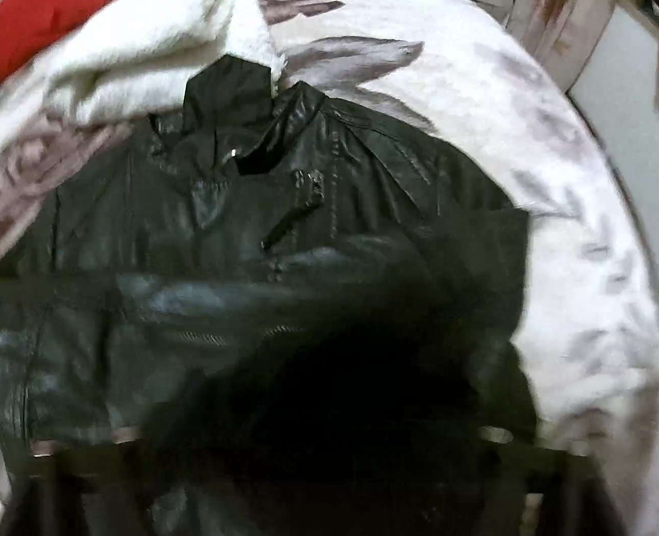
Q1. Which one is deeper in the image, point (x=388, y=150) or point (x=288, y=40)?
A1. point (x=288, y=40)

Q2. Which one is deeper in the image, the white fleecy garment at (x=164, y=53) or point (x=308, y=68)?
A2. point (x=308, y=68)

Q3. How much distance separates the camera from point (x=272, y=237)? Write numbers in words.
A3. eight inches

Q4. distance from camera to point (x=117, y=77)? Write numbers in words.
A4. eight inches

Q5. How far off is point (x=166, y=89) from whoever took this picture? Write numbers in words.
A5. nine inches

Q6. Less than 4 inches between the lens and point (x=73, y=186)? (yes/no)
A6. no

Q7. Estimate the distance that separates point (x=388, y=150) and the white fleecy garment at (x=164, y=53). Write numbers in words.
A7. nine inches

